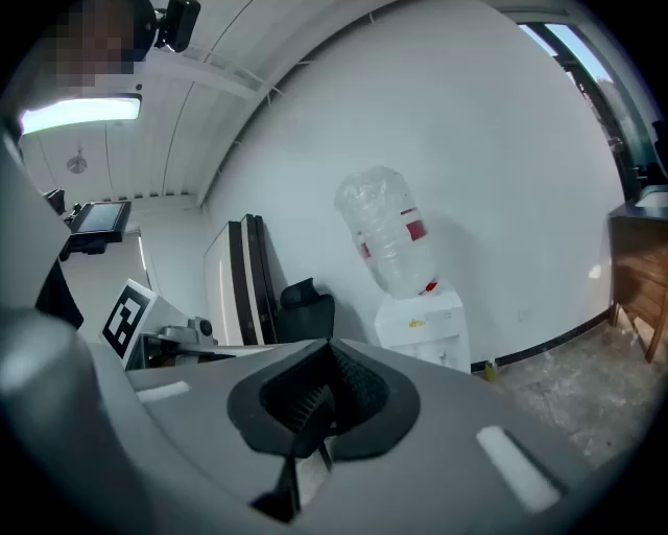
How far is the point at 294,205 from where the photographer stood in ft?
3.843

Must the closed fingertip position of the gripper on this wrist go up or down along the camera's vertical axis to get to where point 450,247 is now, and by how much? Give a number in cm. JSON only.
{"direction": "up", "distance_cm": 14.8}

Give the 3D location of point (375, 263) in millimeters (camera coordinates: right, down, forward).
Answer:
(148, -6, 542)

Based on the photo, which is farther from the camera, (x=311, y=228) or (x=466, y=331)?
(x=311, y=228)

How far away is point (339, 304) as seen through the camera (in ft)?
3.750

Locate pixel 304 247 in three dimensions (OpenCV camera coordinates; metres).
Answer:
(-0.221, -0.142, 1.201)

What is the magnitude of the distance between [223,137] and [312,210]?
4.595 ft

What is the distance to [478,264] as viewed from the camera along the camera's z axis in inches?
25.45

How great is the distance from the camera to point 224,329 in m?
1.180

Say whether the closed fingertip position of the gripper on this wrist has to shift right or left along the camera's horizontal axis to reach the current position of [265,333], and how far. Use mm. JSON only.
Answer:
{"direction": "left", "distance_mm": 499}

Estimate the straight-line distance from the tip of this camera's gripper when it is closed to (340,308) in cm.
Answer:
107.3

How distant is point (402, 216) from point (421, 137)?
636 millimetres

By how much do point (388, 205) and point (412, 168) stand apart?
502mm

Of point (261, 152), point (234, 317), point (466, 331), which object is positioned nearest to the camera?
point (466, 331)

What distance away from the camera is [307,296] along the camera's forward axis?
107.9 centimetres

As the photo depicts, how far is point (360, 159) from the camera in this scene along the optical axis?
0.857 m

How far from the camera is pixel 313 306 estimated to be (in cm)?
105.6

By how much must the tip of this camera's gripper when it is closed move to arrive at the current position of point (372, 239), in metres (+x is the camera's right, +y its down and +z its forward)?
(0.138, -0.139, 0.410)

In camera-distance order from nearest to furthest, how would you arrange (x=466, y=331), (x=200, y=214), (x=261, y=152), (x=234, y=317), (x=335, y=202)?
(x=466, y=331)
(x=335, y=202)
(x=234, y=317)
(x=261, y=152)
(x=200, y=214)

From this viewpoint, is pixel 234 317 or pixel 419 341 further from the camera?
pixel 234 317

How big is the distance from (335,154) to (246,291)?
3.912 ft

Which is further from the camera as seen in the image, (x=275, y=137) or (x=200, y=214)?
(x=200, y=214)

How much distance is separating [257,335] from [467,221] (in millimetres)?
1534

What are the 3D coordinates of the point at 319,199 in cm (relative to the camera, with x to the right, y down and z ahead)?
(-9.1, -46.7, 105.9)

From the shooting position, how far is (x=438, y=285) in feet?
1.597

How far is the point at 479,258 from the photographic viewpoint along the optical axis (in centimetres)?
64.0

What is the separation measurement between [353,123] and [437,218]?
797mm
